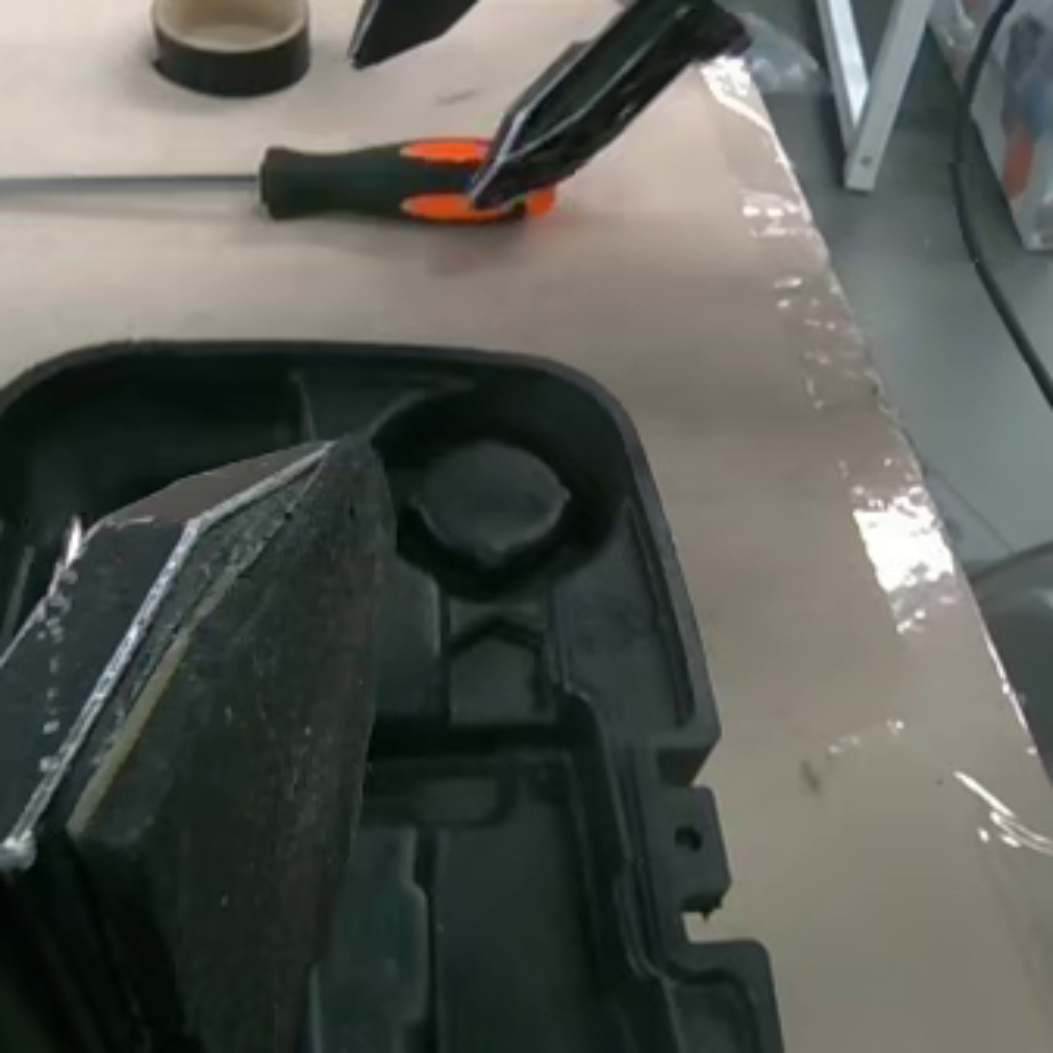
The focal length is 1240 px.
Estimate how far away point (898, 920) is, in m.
0.23
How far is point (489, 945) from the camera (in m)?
0.21
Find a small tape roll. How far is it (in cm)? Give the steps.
Position in the image: (232, 35)
Endpoints: (154, 35), (307, 35)
Size in pixels = 307 − 154 = 153 px
Physical size ≈ 4.4 cm
Distance = focal length × physical size ÷ size in pixels = 1240 × 4.4 ÷ 153 = 35.7 cm
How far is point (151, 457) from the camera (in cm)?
25.8
